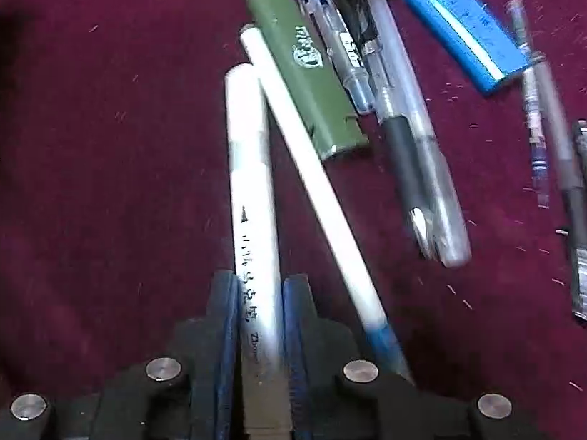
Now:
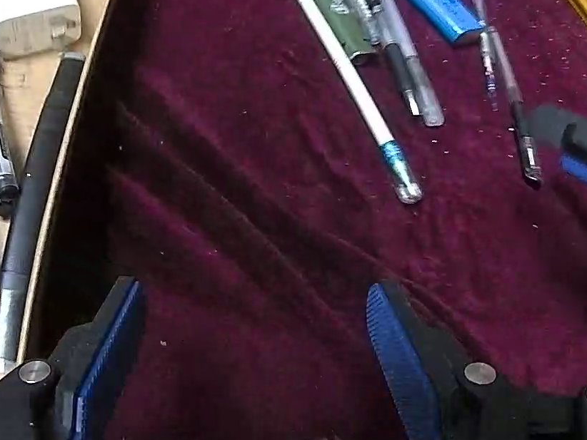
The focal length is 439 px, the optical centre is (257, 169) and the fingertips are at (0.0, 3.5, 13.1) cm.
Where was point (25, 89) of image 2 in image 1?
out of view
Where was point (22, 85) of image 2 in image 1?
out of view
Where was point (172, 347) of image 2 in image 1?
out of view
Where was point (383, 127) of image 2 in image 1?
[371, 291]
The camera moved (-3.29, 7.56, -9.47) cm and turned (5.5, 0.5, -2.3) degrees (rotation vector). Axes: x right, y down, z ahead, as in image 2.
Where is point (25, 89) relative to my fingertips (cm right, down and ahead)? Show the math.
Same point in image 1: out of view, so can't triangulate
Estimated depth: about 18.9 cm
Right of the camera: about -11.2 cm
Down from the camera: about -3.9 cm
Offset = (right, down, depth) - fingertips = (-11.2, -3.9, 18.9) - (0.0, 3.5, 13.1) = (-11.2, -7.4, 5.8) cm
Between the fingers? no
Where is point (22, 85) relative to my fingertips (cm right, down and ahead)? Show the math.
Same point in image 1: out of view, so can't triangulate
Estimated depth: about 19.0 cm
Right of the camera: about -11.5 cm
Down from the camera: about -4.1 cm
Offset = (right, down, depth) - fingertips = (-11.5, -4.1, 19.0) - (0.0, 3.5, 13.1) = (-11.5, -7.6, 5.9) cm
Between the fingers? no
